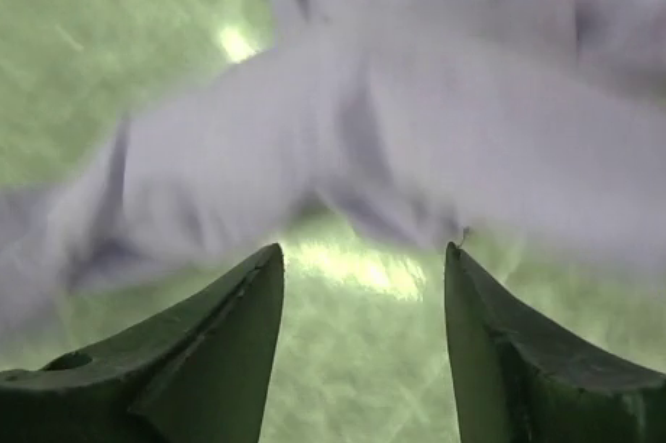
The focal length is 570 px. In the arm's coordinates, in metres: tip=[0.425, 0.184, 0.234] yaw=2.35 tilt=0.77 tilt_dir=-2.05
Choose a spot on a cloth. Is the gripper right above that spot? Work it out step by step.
Cloth: at (188, 183)
Spot straight below the gripper: (481, 164)
Gap right in the picture ≈ -0.174 m
Gap up in the picture ≈ -0.010 m
Picture right, in the arm's axes = (cos(yaw), sin(yaw)) = (cos(2.35), sin(2.35)) = (-0.703, 0.711)
Picture up, in the arm's axes = (-sin(yaw), cos(yaw)) = (-0.711, -0.703)
Move = gap right × picture right + gap up × picture up = -0.174 × (-0.703, 0.711) + (-0.010) × (-0.711, -0.703) = (0.129, -0.117) m
Goal = tip + move = (0.425, 0.184) + (0.129, -0.117) = (0.554, 0.067) m
Distance to move = √(0.129² + (-0.117)²) = 0.174 m
Lined up (within 0.02 m)? 0.174 ≥ 0.02, so no
